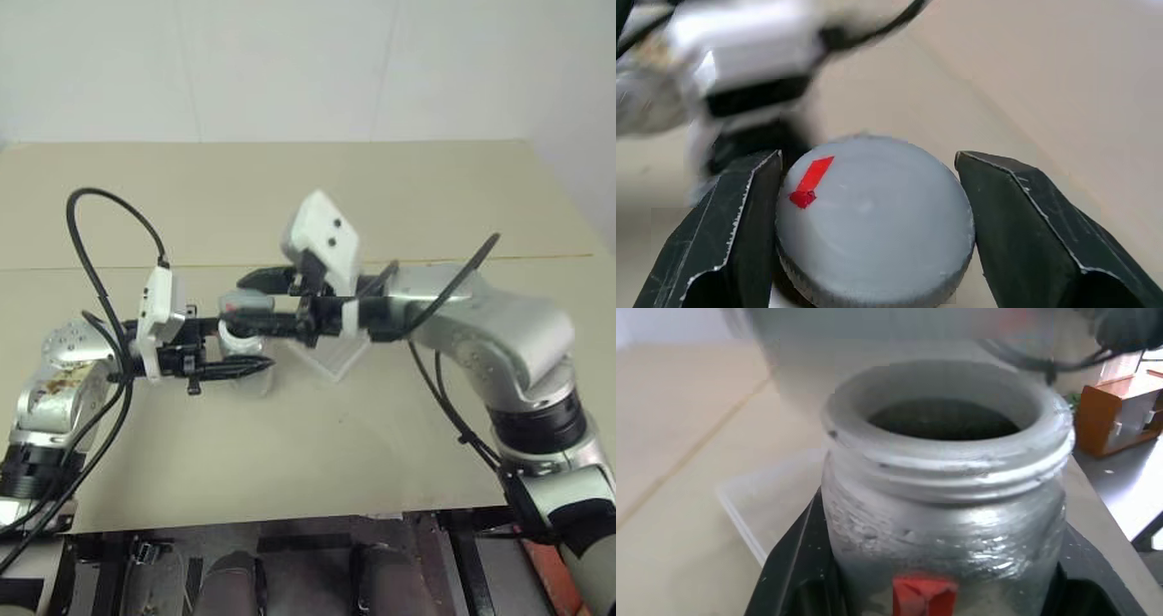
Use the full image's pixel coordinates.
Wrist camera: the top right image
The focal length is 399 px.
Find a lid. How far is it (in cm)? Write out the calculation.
Pixel: (875, 237)
Edge pixels: (776, 228), (974, 228)
Size in the image = 974 - 776 = 198 px
Actual size ≈ 4.3 cm
Depth = focal length · actual size / size in the image = 399 · 4.3 / 198 = 8.7 cm
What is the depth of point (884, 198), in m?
0.088
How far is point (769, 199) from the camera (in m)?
0.087
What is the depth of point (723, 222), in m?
0.066
